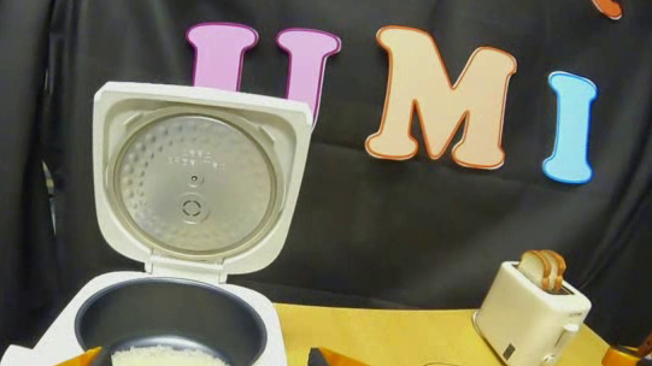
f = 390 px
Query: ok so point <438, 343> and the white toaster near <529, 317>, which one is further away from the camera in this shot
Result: Point <438, 343>
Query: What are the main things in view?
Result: Rice cooker, rice, toaster, bread, table, letters, black cloth
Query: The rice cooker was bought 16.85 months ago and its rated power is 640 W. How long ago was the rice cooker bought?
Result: 16.85 months ago
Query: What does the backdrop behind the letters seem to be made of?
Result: Black fabric
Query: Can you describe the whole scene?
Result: An open white rice cooker with rice inside stands at the left, and a cream toaster holding slices of bread sits to the right on a yellowish wooden surface. Behind them hangs a dark backdrop with large colourful letters on it. Parts of orange and black objects show along the bottom edge.
